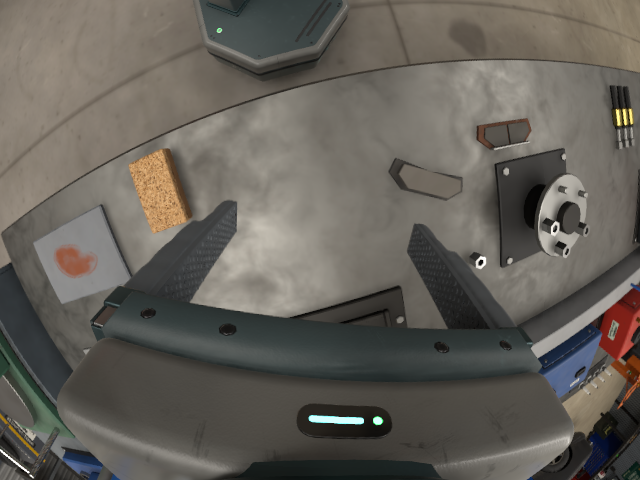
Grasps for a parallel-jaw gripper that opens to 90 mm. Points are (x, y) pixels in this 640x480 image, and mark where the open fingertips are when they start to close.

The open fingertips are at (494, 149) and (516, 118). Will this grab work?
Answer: No

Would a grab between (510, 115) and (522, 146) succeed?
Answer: Yes

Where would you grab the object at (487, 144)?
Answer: [[503, 114], [509, 151]]

